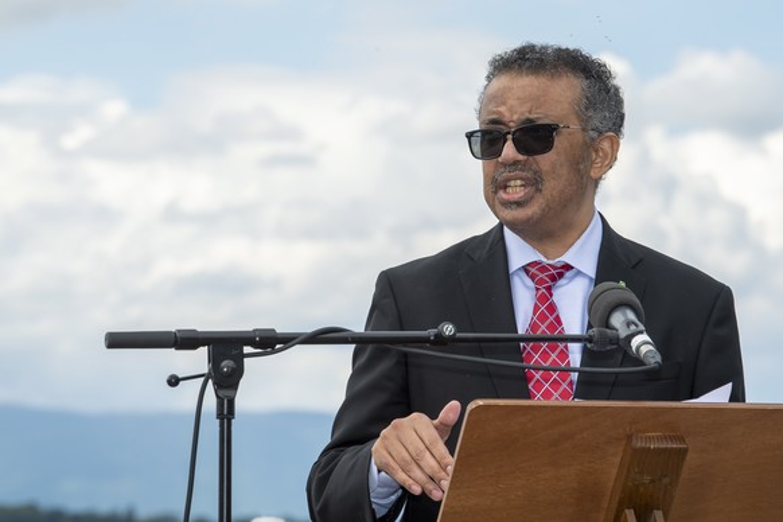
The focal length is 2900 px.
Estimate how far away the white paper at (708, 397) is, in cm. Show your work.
Edge pixels: (686, 402), (732, 383)
Actual size parallel to the image plane: about 13.5 cm
Size in pixels = sqrt((732 - 686)^2 + (402 - 383)^2) = 50 px
Distance = focal length * actual size / size in pixels = 2900 * 13.5 / 50 = 783.0 cm
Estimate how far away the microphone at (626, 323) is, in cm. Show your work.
Edge pixels: (613, 281), (644, 365)
Actual size parallel to the image plane: about 23.2 cm
Size in pixels = sqrt((644 - 613)^2 + (365 - 281)^2) = 90 px
Distance = focal length * actual size / size in pixels = 2900 * 23.2 / 90 = 747.6 cm
